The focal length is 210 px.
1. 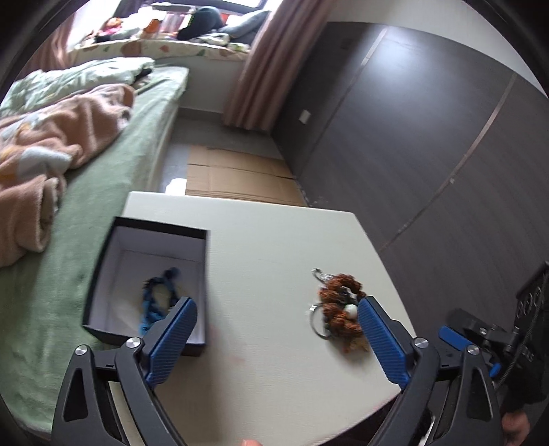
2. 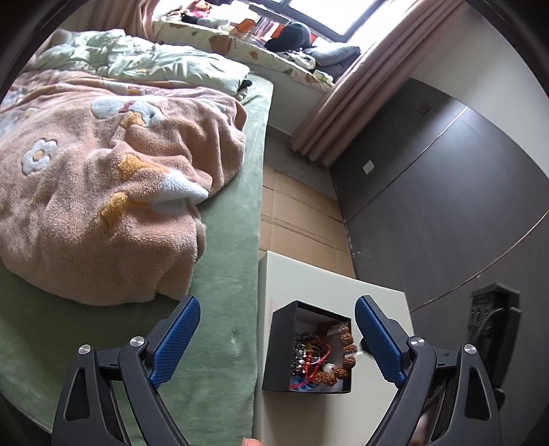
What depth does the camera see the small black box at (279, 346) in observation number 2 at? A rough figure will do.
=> The small black box at (279, 346) in observation number 2 sits 9 in from the camera.
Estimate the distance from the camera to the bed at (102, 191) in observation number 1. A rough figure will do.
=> The camera is separated from the bed at (102, 191) in observation number 1 by 9 in.
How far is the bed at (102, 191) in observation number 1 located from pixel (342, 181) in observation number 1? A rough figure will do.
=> The bed at (102, 191) in observation number 1 and pixel (342, 181) in observation number 1 are 38 in apart.
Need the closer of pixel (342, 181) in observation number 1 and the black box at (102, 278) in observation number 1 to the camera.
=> Pixel (342, 181) in observation number 1 and the black box at (102, 278) in observation number 1 differ in depth, and the closer of them is the black box at (102, 278) in observation number 1.
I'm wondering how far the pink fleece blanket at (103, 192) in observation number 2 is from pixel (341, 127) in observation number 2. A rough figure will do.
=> In the real scene, pixel (341, 127) in observation number 2 and the pink fleece blanket at (103, 192) in observation number 2 are separated by 64 in, point to point.
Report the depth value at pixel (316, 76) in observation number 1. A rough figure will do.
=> The distance between the lens and pixel (316, 76) in observation number 1 is 44 in.
